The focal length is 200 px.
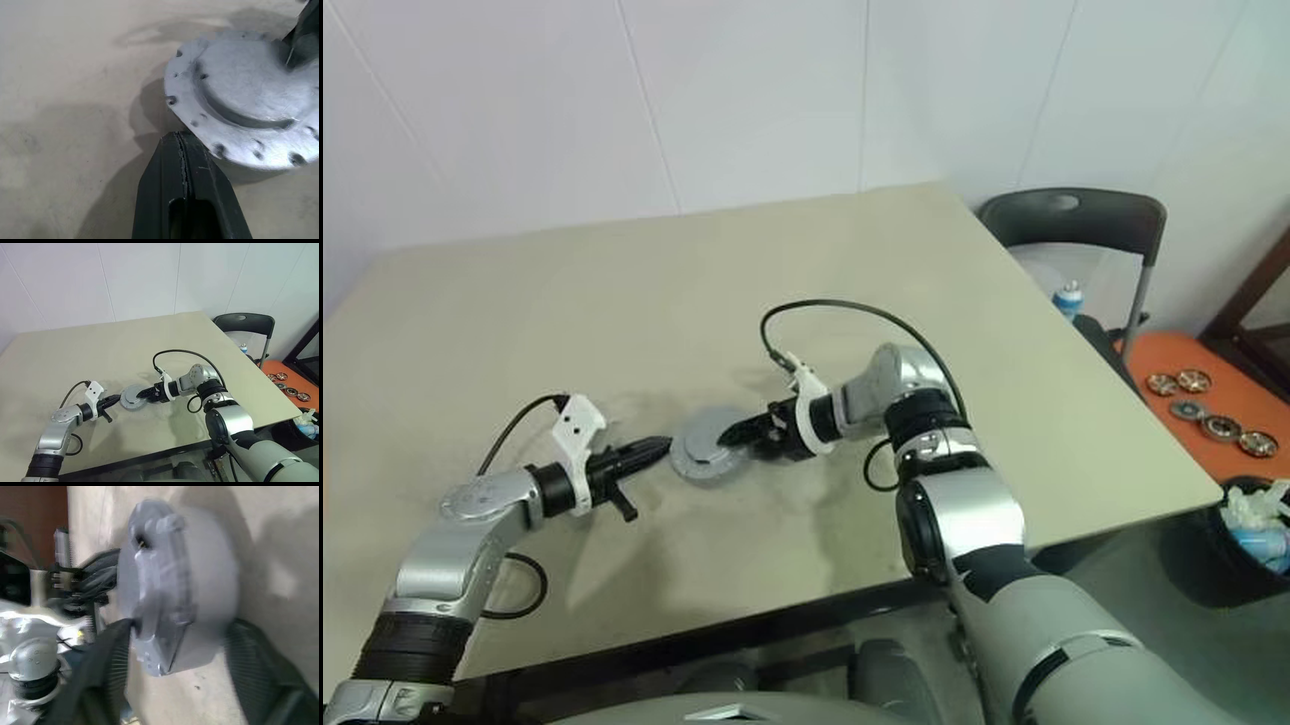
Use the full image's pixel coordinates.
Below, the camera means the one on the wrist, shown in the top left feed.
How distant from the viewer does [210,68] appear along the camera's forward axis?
10.4 centimetres

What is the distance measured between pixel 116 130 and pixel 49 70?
80 millimetres

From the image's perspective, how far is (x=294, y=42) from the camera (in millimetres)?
99

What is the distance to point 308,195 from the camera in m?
0.094

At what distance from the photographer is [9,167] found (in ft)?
0.339

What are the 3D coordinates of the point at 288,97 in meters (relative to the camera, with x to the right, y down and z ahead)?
(0.061, -0.011, 0.092)

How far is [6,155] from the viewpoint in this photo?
107 millimetres

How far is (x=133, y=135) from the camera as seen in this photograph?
116 mm

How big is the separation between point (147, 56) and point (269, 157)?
0.390ft

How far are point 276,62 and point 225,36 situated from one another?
3.6 centimetres

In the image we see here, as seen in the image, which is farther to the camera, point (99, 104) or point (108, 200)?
point (99, 104)

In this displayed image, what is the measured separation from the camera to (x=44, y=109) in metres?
0.127

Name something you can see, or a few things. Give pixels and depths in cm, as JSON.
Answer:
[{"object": "lid", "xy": [249, 99], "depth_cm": 9.2}]

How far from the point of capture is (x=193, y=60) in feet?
0.378

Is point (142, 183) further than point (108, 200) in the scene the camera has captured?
No

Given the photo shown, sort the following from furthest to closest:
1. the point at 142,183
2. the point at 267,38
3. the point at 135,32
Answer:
the point at 135,32 → the point at 267,38 → the point at 142,183

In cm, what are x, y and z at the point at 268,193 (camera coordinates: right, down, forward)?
(5.3, 3.6, 9.4)

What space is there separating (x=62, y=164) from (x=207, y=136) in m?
0.077
